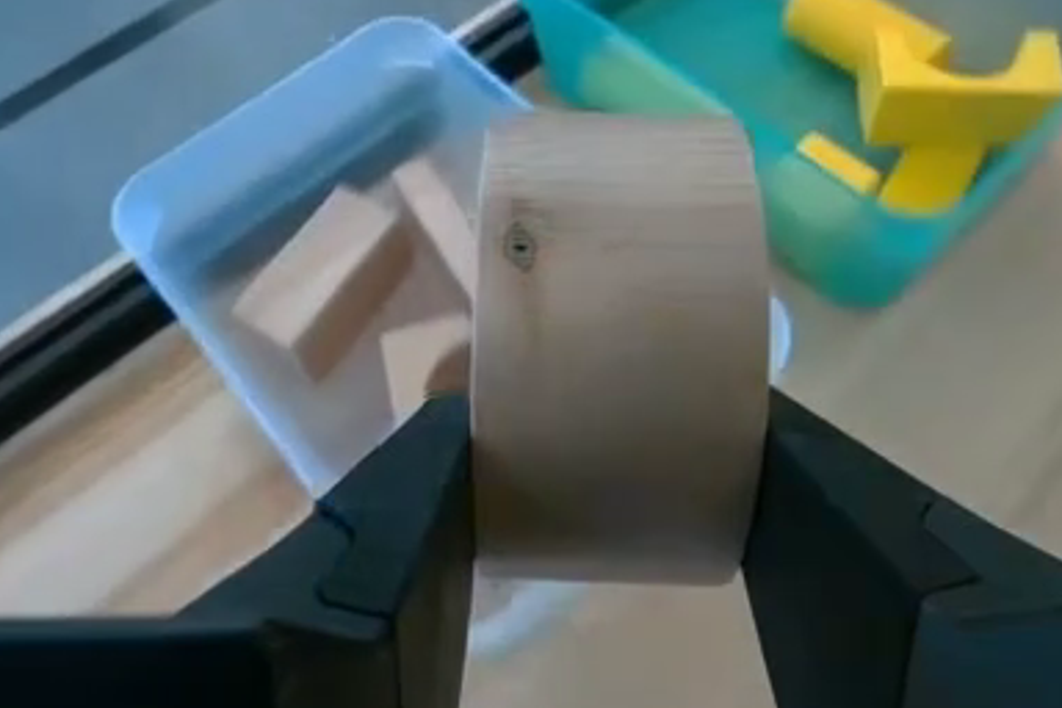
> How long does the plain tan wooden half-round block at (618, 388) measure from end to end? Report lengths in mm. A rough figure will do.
About 53 mm.
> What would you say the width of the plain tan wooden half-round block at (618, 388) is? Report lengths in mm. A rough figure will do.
roughly 29 mm
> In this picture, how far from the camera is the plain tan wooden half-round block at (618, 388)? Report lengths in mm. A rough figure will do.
About 91 mm from the camera.
